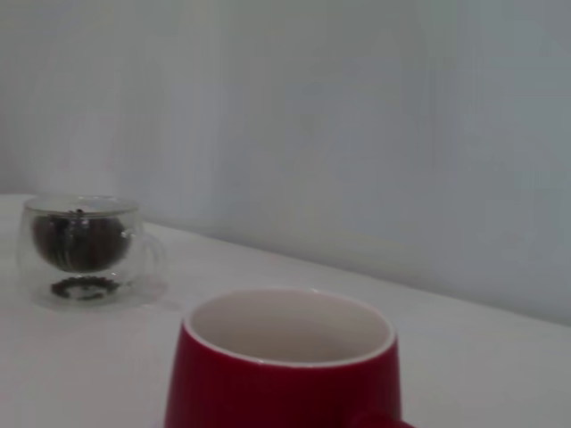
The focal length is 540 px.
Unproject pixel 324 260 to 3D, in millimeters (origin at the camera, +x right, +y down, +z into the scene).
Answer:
(37, 51, 604)

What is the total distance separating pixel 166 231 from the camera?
2.255 feet

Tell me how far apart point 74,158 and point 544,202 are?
1.968 ft

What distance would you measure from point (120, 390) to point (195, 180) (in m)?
0.376

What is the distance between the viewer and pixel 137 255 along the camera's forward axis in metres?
0.563

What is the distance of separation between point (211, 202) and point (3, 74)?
15.70 inches

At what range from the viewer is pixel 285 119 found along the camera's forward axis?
0.595 m

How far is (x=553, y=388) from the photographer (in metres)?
0.364

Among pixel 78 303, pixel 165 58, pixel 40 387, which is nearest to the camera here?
pixel 40 387

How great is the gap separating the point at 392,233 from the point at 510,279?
4.76 inches

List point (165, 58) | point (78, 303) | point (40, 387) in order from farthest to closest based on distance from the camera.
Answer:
point (165, 58)
point (78, 303)
point (40, 387)

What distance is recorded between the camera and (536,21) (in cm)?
46.5

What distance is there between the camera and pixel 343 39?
545mm

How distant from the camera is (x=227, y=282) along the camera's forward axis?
521mm

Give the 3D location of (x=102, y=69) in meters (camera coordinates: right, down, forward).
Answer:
(-0.245, -0.188, 0.704)

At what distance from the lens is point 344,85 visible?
1.819 feet

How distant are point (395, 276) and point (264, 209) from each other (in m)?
0.170

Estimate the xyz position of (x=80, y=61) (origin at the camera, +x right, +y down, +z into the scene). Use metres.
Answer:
(-0.278, -0.203, 0.719)

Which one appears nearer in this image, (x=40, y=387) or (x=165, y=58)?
(x=40, y=387)

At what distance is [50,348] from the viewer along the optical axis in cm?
37.2

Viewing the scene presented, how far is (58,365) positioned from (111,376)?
38 millimetres

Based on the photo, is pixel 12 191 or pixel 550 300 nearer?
pixel 550 300
